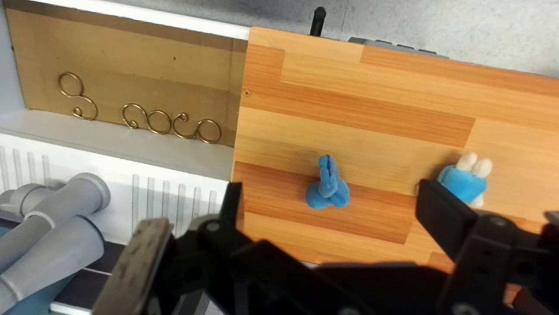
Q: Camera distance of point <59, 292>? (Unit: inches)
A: ~14.6 inches.
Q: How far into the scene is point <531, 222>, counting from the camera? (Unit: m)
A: ~0.330 metres.
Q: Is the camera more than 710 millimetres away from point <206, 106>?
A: Nope.
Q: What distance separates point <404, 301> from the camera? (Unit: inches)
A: ~3.2 inches.
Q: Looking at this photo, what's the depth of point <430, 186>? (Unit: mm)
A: ~149 millimetres.
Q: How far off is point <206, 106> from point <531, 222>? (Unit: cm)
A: ~40.4 centimetres.
